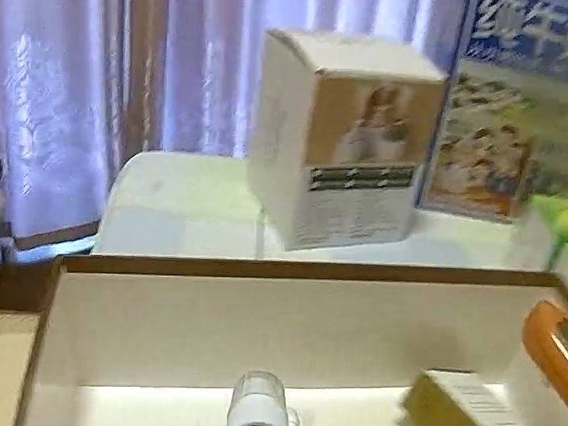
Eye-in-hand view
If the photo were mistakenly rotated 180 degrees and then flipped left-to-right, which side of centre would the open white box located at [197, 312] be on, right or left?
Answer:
left
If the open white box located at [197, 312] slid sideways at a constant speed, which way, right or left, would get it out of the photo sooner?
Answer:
left
